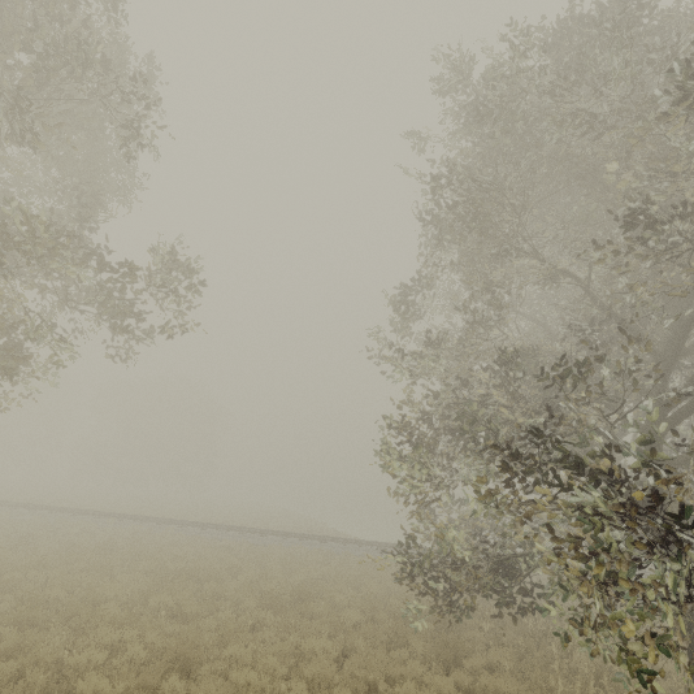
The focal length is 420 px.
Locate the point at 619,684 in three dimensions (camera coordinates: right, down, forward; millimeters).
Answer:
(5517, 6887, 8432)

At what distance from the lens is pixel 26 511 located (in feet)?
74.3

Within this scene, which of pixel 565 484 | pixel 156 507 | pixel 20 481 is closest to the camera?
pixel 565 484

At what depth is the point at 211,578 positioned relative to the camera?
13.4m

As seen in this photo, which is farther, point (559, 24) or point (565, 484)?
point (559, 24)

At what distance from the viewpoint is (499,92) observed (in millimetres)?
9186

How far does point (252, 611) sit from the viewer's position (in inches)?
409

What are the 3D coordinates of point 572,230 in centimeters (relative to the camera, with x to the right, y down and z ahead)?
(645, -330, 1249)

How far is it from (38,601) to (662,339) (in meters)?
15.8

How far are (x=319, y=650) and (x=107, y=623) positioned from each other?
14.3 ft

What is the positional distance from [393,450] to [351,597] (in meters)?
6.22

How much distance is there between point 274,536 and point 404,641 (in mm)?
16612

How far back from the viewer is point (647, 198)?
6196 mm

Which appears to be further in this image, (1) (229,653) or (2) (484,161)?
(2) (484,161)

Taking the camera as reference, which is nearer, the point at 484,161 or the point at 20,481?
the point at 484,161

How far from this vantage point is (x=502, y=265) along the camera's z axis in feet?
41.7

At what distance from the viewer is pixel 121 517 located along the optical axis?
23823 millimetres

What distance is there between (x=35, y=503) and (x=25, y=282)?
78.2 ft

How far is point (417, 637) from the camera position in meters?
10.3

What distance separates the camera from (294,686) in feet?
22.6

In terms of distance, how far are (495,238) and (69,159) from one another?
475 inches

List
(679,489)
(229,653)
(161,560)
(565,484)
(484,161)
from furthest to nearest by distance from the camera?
1. (161,560)
2. (484,161)
3. (229,653)
4. (565,484)
5. (679,489)
